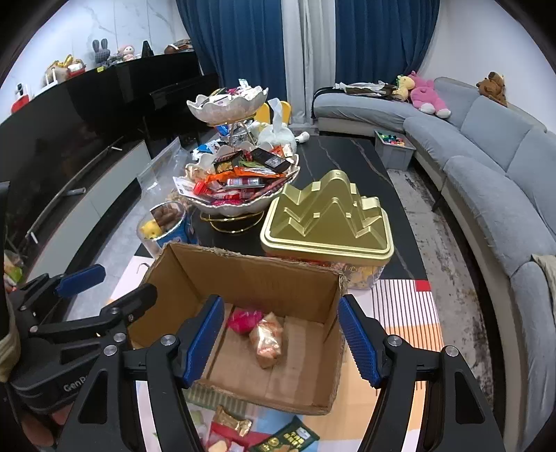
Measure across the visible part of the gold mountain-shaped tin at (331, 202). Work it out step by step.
True size ≈ 12.9 cm
Edge pixels: (324, 260), (336, 169)
Size in pixels = √((336 - 324)² + (260 - 169)²) = 92 px
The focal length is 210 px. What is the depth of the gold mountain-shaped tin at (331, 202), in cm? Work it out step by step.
Distance from the camera = focal length × true size / size in pixels = 210 × 12.9 / 92 = 29.4 cm
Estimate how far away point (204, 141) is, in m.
1.847
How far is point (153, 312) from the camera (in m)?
0.238
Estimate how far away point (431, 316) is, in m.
0.307
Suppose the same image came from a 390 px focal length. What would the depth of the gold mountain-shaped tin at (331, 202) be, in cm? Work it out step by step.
Distance from the camera = focal length × true size / size in pixels = 390 × 12.9 / 92 = 54.7 cm
